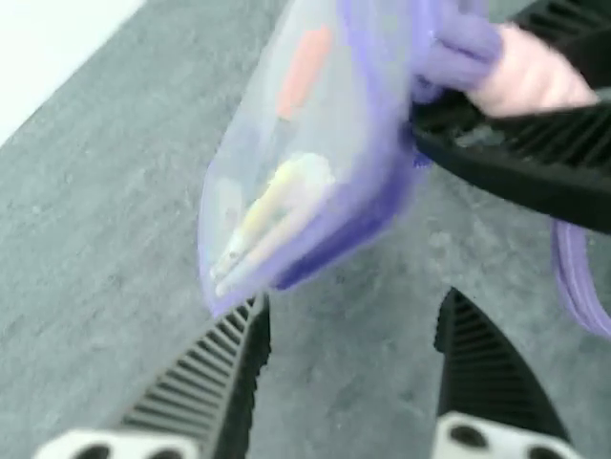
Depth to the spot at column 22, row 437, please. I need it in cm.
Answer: 29.0 cm
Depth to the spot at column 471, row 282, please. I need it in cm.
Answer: 25.9 cm
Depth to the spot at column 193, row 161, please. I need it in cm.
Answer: 35.1 cm
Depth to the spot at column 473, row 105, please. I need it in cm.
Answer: 9.4 cm
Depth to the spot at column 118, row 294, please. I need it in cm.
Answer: 31.8 cm
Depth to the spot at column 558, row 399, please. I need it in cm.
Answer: 22.4 cm
